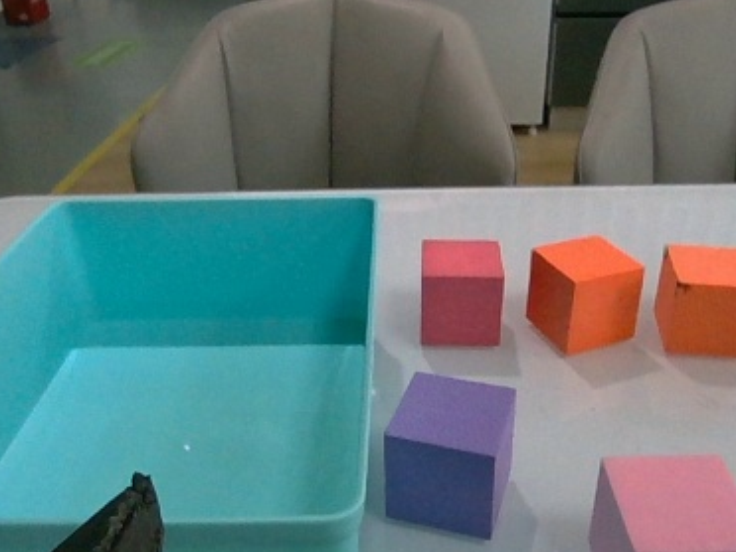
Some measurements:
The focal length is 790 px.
(1) From the fingertips, how far forward (along the gripper axis) is the purple cube @ x=450, y=434? Use inches.
Solution: 9.4 inches
